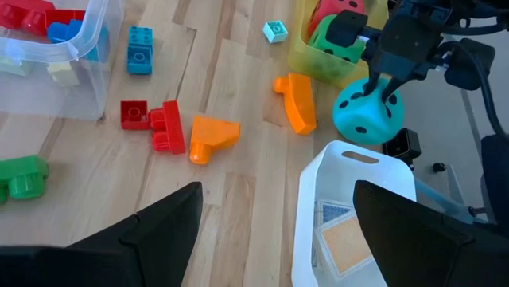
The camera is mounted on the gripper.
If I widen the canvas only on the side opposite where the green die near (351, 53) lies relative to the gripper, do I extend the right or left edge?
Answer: left
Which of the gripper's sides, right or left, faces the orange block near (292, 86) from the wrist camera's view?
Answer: right
